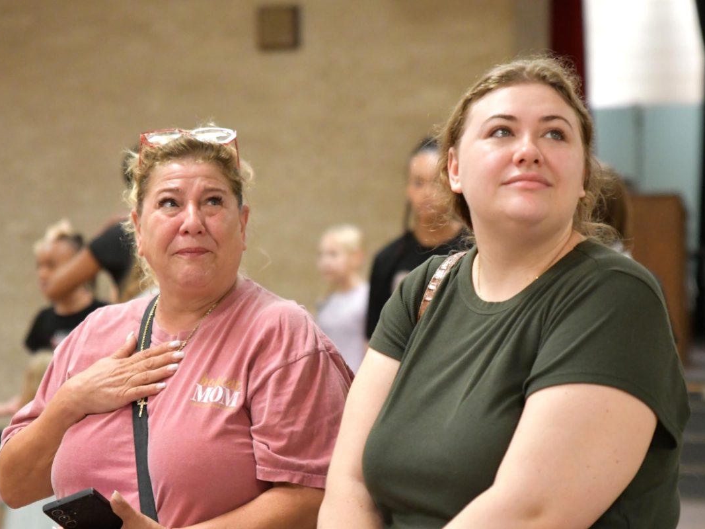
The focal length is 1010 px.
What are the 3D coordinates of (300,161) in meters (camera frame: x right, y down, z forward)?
(-0.35, -0.69, 6.80)

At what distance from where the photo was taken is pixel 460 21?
6.46m

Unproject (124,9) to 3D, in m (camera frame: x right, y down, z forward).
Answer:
(-1.58, -1.77, 7.04)

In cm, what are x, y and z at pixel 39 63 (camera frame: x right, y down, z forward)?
(-222, -142, 722)

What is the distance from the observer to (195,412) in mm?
1932

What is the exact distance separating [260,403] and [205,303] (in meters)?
0.30

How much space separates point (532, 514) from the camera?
1.44m

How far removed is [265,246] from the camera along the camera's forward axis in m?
6.95

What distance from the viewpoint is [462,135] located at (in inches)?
69.0

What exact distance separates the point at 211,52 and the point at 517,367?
5715 millimetres

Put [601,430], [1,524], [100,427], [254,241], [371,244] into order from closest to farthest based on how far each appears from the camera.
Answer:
[601,430], [100,427], [254,241], [1,524], [371,244]

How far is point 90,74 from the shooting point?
7.11 m

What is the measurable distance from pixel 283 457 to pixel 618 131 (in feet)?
26.0

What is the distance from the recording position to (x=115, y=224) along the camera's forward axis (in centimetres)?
377

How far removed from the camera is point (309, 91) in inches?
266

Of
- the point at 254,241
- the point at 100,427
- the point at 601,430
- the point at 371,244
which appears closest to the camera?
the point at 601,430

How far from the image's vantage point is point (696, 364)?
6.62m

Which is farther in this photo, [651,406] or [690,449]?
[690,449]

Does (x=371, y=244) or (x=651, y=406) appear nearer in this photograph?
(x=651, y=406)

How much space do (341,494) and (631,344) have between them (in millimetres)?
570

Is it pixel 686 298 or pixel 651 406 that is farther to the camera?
pixel 686 298

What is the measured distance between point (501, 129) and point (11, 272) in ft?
20.6

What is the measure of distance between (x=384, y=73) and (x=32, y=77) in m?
2.56
